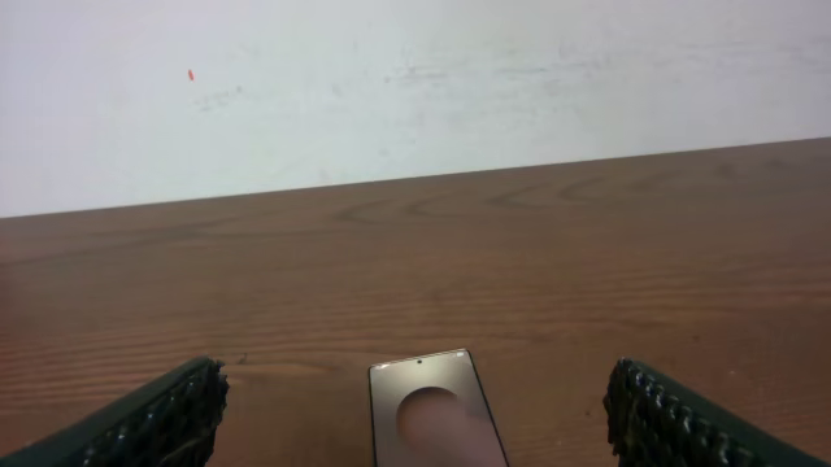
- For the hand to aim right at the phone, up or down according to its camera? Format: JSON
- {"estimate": "down"}
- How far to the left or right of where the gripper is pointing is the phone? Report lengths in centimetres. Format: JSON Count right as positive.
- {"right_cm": 1}
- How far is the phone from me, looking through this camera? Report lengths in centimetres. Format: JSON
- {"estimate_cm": 26}
